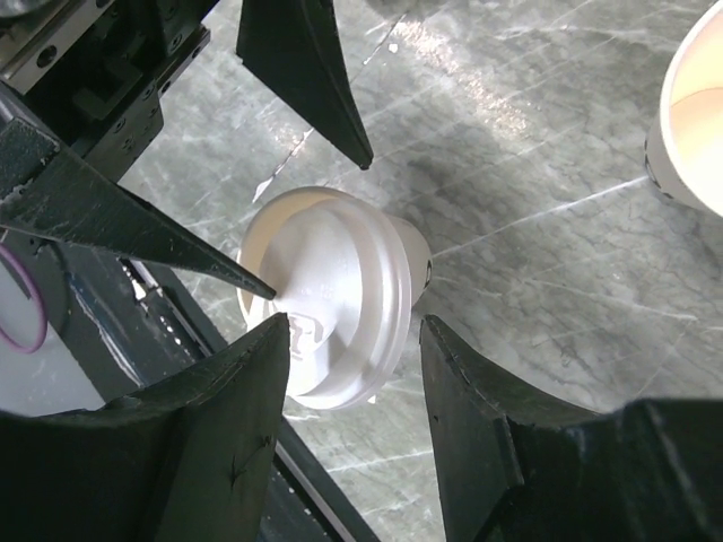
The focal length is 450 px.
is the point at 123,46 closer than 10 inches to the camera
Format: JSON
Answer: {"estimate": true}
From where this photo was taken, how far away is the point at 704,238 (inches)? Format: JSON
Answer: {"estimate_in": 9.5}
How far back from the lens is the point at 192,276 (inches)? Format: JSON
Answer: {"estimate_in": 14.9}
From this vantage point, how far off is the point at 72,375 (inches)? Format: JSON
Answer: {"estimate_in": 17.4}
